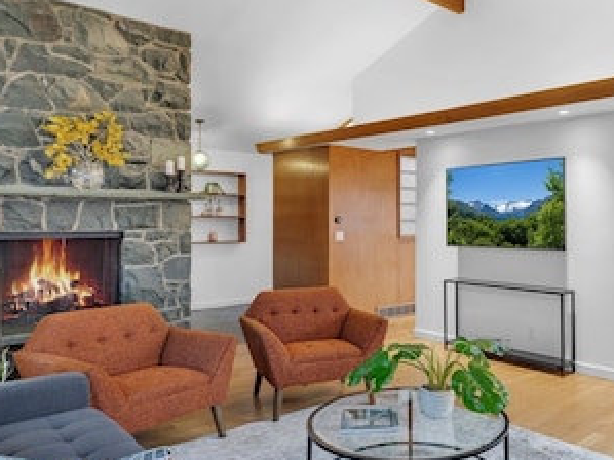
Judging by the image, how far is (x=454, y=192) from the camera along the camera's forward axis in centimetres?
578

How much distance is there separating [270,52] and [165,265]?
7.43ft

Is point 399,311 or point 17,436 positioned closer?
point 17,436

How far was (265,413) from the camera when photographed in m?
4.03

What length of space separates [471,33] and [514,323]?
103 inches

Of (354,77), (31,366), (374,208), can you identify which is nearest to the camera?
(31,366)

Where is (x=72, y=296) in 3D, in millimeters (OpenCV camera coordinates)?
(-1702, 501, 5043)

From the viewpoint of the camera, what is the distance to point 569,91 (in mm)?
4038

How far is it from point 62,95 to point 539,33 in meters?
3.57

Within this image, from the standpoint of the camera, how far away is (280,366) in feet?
12.5

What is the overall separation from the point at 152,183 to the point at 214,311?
11.9 ft

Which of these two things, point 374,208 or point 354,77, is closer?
point 354,77

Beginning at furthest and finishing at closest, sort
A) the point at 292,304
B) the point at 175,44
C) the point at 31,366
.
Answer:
the point at 175,44 > the point at 292,304 > the point at 31,366

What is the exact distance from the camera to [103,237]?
503cm

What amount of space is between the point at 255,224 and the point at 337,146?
210 centimetres

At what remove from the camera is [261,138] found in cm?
838

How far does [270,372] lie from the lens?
3.85 m

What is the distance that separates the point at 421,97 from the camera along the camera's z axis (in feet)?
18.3

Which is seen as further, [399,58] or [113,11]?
[399,58]

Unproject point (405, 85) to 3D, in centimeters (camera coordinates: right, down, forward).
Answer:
(98, -141, 578)

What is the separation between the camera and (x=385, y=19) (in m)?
5.51

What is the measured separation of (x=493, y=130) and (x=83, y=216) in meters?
3.45

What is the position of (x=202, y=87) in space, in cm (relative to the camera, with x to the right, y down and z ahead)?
(-101, -147, 655)
